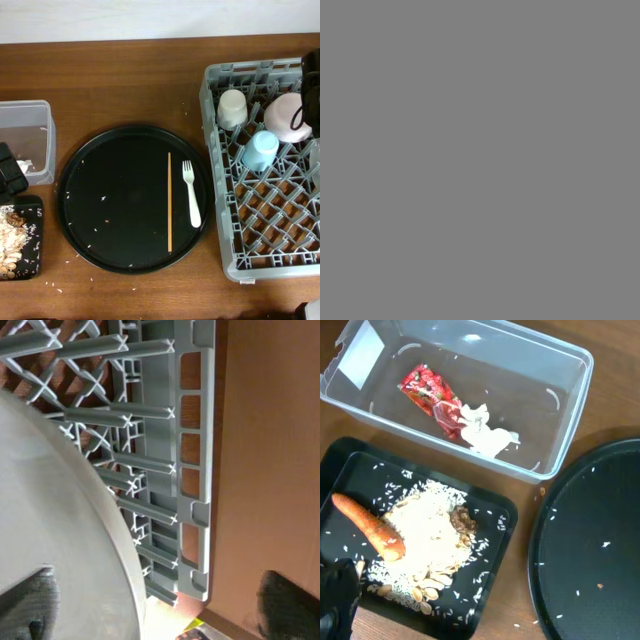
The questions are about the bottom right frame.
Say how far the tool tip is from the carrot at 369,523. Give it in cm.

38.5

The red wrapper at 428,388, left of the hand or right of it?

left

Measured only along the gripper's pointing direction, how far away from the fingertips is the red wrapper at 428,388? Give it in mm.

419

